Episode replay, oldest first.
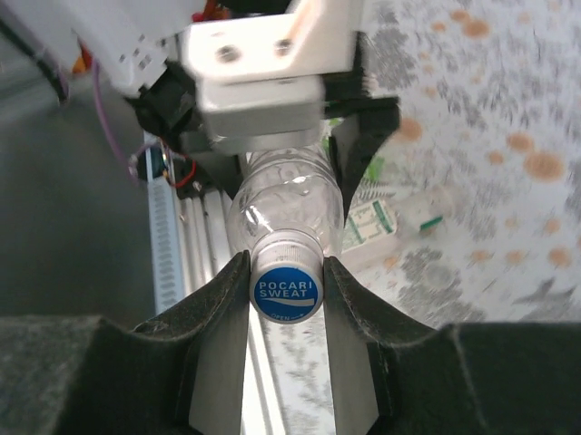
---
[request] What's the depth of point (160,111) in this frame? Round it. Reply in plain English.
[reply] I'd estimate 0.46 metres.
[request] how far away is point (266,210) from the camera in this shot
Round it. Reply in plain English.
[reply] Depth: 0.16 metres.
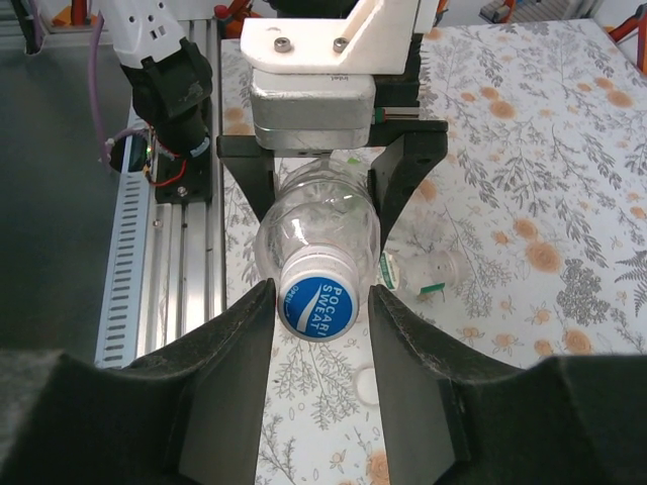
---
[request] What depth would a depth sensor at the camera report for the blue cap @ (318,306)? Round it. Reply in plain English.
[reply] Roughly 0.14 metres from the viewpoint.
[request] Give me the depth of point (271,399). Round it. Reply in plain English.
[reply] Approximately 0.39 metres.
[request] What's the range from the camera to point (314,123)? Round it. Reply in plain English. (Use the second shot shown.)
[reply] Somewhere near 0.14 metres.
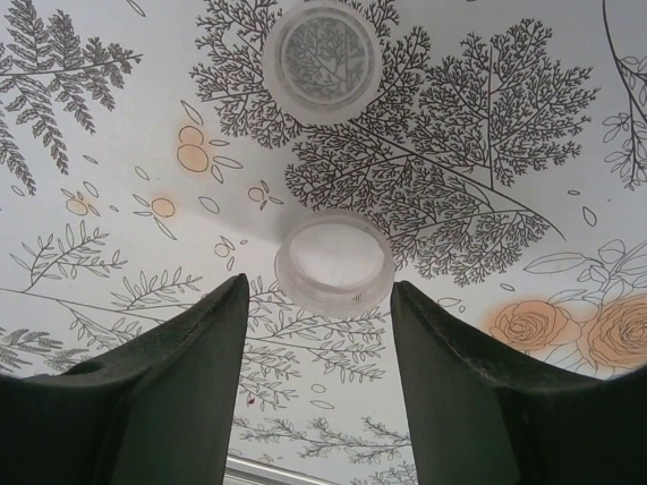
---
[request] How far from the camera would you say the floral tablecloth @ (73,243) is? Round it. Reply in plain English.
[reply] Close to 0.18 metres.
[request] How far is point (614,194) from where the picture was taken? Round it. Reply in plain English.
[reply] Looks like 0.14 metres.
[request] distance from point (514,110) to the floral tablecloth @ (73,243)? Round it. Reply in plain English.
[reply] Approximately 0.17 metres.
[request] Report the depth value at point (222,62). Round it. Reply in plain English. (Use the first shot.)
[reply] About 0.12 metres.
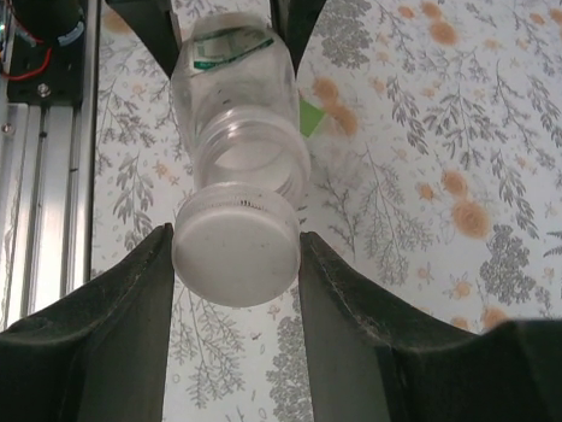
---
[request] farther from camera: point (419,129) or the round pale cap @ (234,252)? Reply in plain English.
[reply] Point (419,129) sits farther back.
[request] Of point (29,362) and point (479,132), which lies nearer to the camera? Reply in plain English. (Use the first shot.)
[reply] Point (29,362) sits closer.
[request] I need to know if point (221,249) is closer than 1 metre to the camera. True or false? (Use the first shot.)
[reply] true
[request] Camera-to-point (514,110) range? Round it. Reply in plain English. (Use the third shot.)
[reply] It's about 0.13 metres away.
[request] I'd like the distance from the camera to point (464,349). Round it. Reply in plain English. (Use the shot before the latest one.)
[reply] That's 0.09 metres.
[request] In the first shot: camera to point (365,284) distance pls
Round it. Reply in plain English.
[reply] Roughly 0.41 metres from the viewpoint.
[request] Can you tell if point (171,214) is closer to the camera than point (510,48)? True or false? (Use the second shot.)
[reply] true
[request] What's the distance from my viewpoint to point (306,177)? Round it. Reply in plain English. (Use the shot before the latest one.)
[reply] Around 0.15 metres.
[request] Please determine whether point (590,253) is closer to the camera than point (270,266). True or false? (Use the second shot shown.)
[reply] false
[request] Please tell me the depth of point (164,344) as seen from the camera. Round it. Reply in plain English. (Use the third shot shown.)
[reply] Approximately 0.09 metres.
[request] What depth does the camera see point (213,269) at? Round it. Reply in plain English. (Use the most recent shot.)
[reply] 0.14 metres, roughly.
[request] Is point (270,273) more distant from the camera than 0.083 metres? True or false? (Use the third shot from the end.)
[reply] true
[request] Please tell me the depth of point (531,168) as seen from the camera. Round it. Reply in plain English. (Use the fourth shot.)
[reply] Point (531,168) sits about 0.56 metres away.
